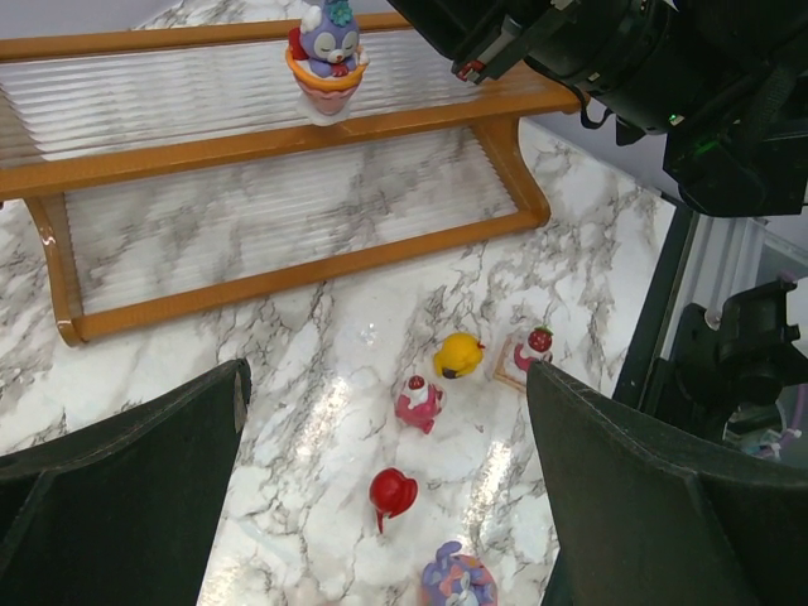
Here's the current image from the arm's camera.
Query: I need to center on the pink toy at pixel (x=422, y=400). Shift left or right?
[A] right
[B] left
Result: A
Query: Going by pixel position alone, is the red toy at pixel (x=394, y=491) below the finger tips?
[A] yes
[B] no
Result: A
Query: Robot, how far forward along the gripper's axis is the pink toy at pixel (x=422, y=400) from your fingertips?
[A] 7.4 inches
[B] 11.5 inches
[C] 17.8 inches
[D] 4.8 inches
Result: D
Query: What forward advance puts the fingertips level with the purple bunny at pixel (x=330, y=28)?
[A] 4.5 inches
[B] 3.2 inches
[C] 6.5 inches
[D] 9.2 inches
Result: D
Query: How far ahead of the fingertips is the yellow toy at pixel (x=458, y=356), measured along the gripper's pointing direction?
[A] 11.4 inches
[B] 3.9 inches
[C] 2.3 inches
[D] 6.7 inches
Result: D
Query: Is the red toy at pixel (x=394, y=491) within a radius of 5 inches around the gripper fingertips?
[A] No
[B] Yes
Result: A
